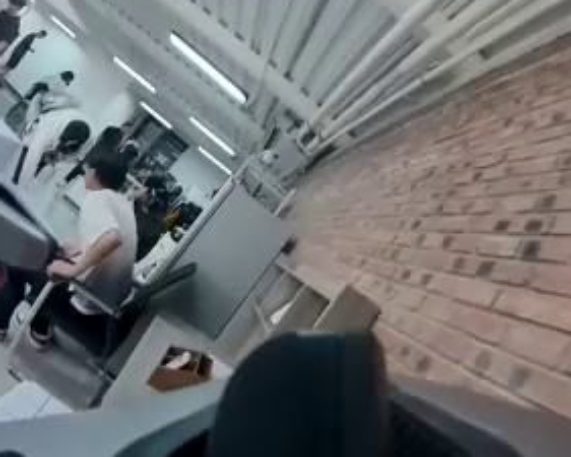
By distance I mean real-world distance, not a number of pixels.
Could you work out the distance between point [350, 141] and point [277, 145]?
1.26 meters.
Tell me if point [68, 59] is farther away than point [350, 141]. Write 1 for yes and 0 for no.
1
What is the true 3D distance from point [68, 59] to point [187, 102]?
2.71 meters.
